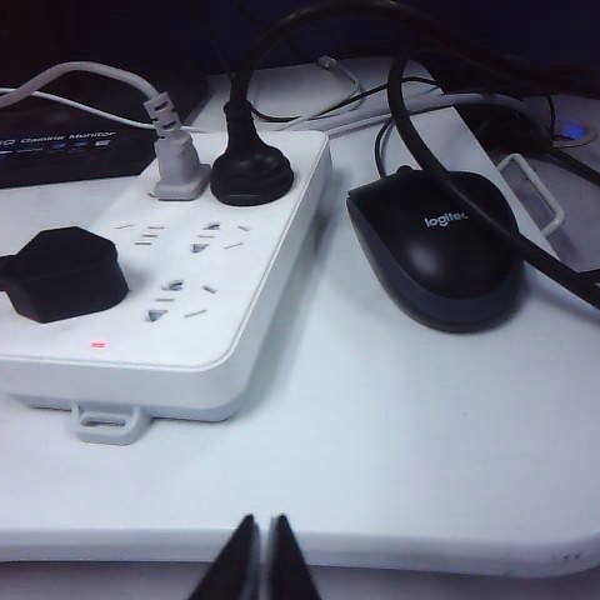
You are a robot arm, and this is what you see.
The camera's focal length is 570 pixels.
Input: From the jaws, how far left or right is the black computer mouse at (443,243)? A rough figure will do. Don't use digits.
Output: Fifty-four millimetres to the right.
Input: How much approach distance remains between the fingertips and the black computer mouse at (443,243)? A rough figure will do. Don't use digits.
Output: One hundred thirty-three millimetres.
